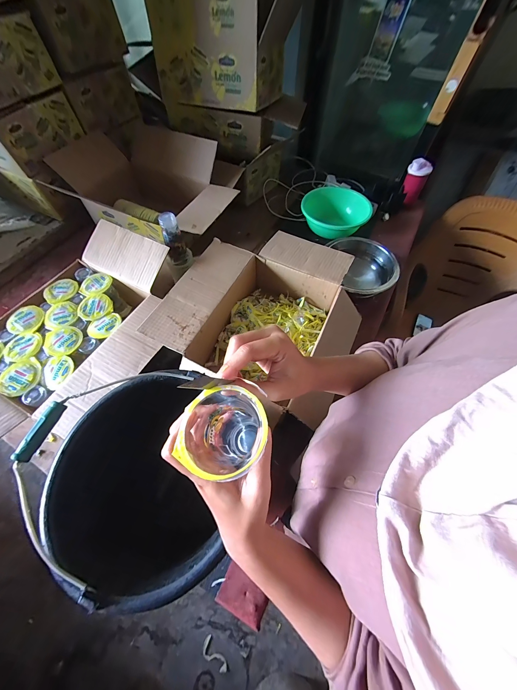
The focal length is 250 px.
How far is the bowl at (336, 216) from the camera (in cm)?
88.3
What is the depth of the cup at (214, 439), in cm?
26.0
